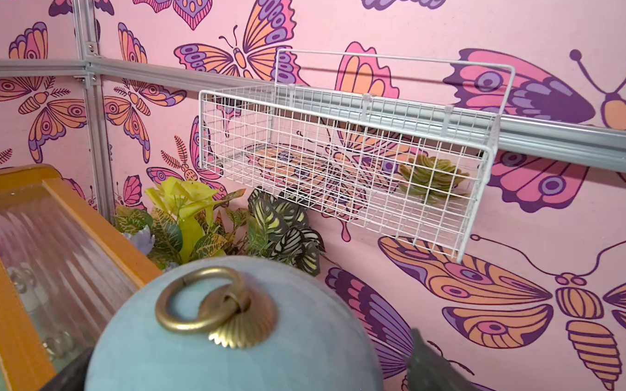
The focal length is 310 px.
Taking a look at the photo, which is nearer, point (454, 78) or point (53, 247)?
point (53, 247)

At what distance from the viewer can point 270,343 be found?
8.1 centimetres

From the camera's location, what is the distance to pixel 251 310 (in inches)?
3.35

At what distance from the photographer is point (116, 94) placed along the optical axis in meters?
0.653

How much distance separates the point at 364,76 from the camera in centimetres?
43.0

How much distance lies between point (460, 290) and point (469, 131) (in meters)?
0.202

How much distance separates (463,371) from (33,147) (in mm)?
890

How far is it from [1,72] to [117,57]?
214 millimetres

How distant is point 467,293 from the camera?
0.451 m

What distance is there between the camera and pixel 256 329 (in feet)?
0.268

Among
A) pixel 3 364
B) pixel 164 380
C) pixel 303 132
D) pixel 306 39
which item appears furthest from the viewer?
pixel 303 132

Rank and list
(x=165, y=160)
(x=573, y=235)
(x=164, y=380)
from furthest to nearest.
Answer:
(x=165, y=160)
(x=573, y=235)
(x=164, y=380)

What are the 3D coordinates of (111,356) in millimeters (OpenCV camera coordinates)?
(-52, 39, 72)

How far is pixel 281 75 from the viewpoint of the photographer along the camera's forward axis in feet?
1.566

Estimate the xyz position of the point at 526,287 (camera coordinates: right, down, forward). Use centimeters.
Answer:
(24.3, 10.0, 42.2)

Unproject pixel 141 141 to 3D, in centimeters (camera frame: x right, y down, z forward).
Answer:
(-40.1, -11.8, 66.1)

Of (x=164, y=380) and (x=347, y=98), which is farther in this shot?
(x=347, y=98)

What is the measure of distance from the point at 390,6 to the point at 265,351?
416 mm

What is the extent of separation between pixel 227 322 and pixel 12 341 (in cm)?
17.5

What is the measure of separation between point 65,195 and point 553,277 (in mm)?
555

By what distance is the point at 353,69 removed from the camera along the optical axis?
0.432 metres

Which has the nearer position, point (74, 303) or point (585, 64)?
point (74, 303)

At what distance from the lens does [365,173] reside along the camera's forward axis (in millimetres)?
461
